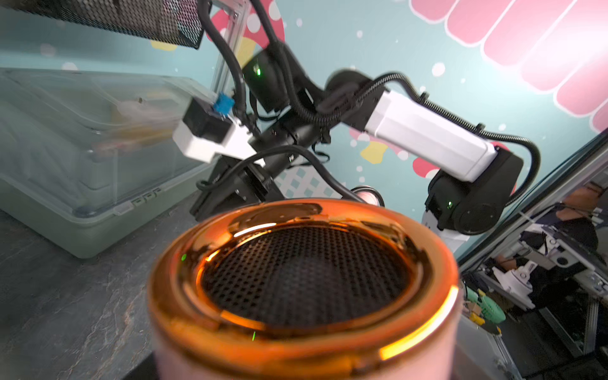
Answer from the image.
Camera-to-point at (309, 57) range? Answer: Around 651 millimeters.
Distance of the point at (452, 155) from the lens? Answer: Around 290 millimeters.
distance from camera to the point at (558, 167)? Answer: Around 560 millimeters.
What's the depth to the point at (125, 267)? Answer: Around 372 millimeters.
